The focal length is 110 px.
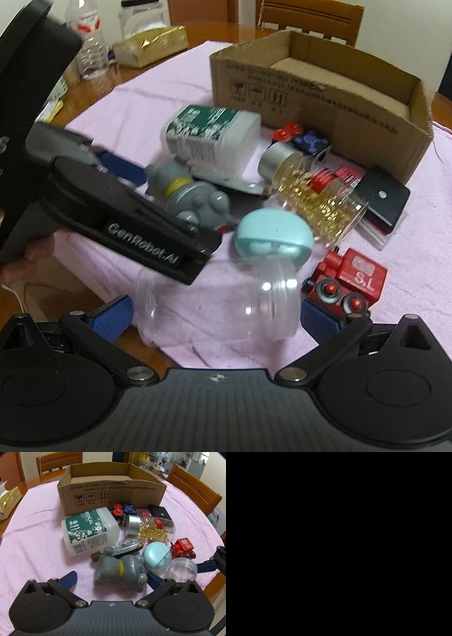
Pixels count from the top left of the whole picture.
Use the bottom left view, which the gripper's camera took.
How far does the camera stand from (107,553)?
0.127m

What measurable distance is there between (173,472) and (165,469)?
4276 mm

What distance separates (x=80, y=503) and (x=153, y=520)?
146 millimetres

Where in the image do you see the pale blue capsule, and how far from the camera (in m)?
(157, 556), 0.154 m

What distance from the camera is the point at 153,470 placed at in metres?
2.416

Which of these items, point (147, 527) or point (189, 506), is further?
point (189, 506)

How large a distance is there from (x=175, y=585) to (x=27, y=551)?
23.8cm

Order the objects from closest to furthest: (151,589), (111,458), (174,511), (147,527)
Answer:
1. (151,589)
2. (147,527)
3. (174,511)
4. (111,458)

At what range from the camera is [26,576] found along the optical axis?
131 millimetres

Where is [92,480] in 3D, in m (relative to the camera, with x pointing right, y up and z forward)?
(-0.070, 0.241, 0.318)

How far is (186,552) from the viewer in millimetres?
163

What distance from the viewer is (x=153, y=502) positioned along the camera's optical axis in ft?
0.802

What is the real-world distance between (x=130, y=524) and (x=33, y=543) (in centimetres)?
19.1

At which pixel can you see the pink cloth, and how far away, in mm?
(35, 544), 168 mm

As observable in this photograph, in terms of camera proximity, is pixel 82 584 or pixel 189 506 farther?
pixel 189 506

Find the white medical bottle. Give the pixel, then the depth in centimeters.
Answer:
(90, 531), 14.3 centimeters

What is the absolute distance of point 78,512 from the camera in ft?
0.701

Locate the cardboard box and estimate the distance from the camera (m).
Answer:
[110, 493], 0.196 m

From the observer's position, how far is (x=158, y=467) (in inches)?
100.41

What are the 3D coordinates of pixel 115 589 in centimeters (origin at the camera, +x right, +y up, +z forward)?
(0.6, -6.0, 14.3)

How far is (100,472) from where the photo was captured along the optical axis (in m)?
0.345
